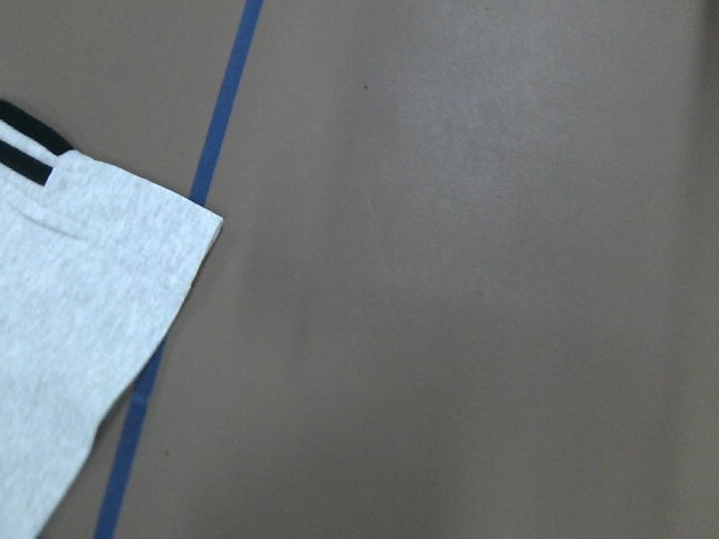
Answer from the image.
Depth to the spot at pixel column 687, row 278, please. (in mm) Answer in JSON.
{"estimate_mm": 260}
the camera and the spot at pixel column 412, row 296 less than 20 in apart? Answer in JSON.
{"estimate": true}
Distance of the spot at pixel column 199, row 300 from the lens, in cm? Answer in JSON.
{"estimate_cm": 27.4}
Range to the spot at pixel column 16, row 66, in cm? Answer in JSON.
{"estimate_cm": 30.8}
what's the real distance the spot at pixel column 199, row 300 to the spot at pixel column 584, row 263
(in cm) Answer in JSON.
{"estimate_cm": 19.7}
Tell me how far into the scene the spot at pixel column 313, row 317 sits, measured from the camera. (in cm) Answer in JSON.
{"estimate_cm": 26.8}
